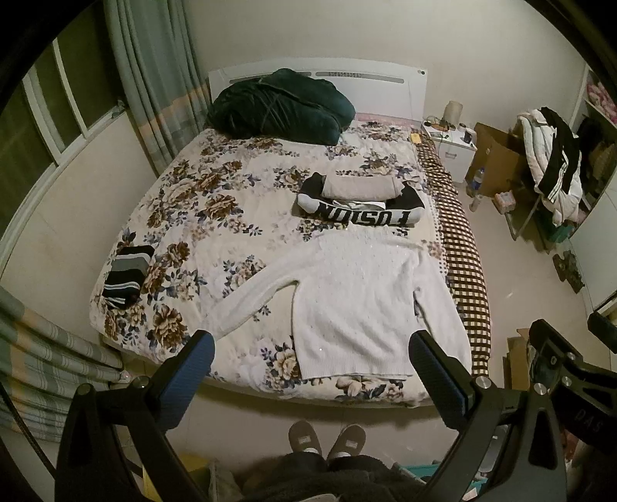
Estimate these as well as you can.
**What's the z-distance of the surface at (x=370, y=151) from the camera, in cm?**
126.0cm

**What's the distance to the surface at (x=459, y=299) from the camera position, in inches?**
28.2in

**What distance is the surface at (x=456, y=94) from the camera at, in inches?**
52.8in

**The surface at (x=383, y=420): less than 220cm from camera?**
yes

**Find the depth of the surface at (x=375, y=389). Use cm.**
62.0cm

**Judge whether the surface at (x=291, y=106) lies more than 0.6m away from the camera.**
yes

